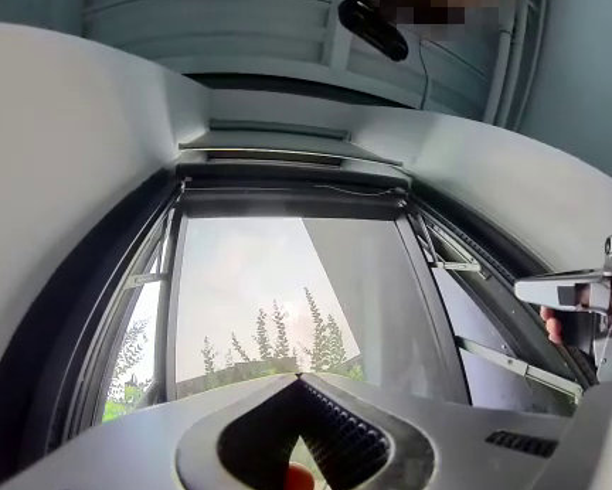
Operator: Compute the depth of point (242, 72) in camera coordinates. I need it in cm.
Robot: 100.2 cm.
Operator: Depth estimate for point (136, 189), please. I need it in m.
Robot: 0.330 m.
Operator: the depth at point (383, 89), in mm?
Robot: 1189 mm.
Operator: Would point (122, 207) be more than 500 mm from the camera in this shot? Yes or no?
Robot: No.
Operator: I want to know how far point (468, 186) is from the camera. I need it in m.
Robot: 0.500 m.
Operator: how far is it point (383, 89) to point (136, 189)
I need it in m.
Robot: 1.466 m.
